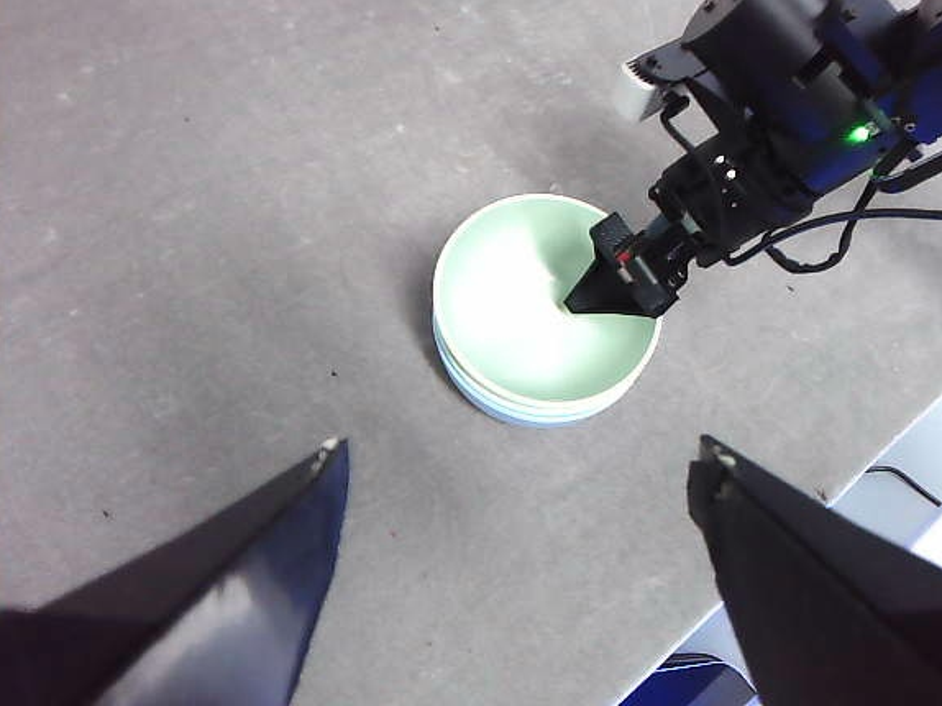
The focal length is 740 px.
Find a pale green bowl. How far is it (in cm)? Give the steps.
Location: (516, 258)
Opposite edges: (487, 208), (591, 411)
Apparent span = √((591 - 487)² + (411 - 208)²) = 228 px
Actual span ≈ 14.6 cm
Distance = focal length · actual span / apparent span = 740 · 14.6 / 228 = 47.4 cm
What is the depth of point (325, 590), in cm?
11.8
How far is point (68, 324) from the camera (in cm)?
47.0
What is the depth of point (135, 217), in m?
0.517
